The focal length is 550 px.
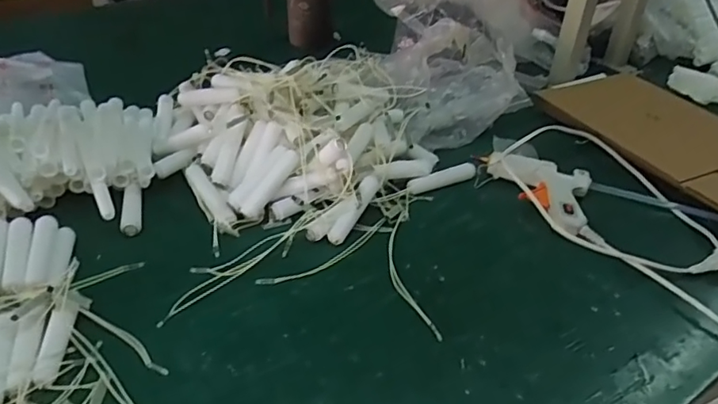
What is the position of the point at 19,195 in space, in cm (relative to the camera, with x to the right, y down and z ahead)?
(-33.8, -0.7, 54.7)

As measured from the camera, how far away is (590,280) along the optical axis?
0.545 meters

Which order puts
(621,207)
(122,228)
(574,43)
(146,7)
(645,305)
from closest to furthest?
(645,305), (122,228), (621,207), (574,43), (146,7)

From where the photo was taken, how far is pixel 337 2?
1513 mm

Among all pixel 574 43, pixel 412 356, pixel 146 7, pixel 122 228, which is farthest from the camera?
pixel 146 7

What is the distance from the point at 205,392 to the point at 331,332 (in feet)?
0.376

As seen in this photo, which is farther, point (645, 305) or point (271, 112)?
point (271, 112)

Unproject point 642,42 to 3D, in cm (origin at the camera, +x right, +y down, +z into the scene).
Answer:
(54.2, -30.6, 105.4)

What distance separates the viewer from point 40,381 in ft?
1.389

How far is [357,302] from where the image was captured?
51.1 cm

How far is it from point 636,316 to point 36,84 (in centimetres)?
79.6

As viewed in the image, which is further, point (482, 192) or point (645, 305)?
point (482, 192)

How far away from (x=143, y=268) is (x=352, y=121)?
0.314 metres

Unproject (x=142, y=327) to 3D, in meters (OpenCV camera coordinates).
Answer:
(-0.188, 0.109, 0.477)

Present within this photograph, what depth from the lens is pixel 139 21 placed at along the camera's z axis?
3.423ft

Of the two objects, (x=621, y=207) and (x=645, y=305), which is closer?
(x=645, y=305)

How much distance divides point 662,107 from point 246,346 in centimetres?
68.5

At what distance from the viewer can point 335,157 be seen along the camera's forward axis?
23.50 inches

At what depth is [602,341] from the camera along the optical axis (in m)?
0.483

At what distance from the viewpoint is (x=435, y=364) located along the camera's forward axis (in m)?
0.455

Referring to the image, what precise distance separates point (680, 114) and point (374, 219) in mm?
492

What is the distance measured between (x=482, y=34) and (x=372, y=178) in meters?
0.355

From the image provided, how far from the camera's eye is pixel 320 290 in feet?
1.701
